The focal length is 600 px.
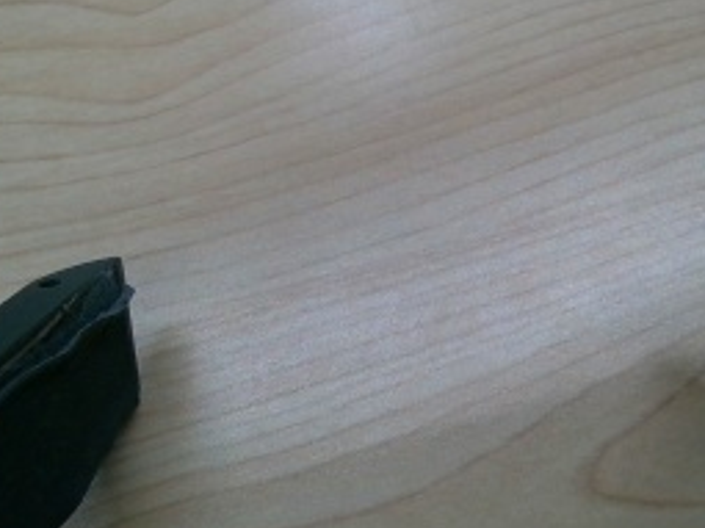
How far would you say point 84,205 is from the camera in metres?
0.121

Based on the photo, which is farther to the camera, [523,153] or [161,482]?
[523,153]

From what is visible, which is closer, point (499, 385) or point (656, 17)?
point (499, 385)

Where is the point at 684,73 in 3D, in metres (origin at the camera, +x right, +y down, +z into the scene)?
(0.074, -0.042, 0.131)

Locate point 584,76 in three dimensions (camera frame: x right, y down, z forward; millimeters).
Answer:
(51, -42, 131)

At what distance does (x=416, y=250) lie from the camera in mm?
115

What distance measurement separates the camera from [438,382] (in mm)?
104

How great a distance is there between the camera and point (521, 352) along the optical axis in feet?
0.346

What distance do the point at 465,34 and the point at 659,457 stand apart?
0.097 meters

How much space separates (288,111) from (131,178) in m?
0.035

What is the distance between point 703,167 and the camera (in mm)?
121

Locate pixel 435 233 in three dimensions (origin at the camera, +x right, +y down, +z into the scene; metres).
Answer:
(0.016, -0.006, 0.116)

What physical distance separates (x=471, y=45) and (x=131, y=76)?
0.076 metres

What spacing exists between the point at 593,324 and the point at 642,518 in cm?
3.3

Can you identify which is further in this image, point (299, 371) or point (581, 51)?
point (581, 51)

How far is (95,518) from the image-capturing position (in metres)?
0.096

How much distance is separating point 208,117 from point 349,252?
4.4 centimetres

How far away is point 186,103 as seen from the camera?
0.429 ft

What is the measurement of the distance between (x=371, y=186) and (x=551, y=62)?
52 mm

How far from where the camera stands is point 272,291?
0.112 meters

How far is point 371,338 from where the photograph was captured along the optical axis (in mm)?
108
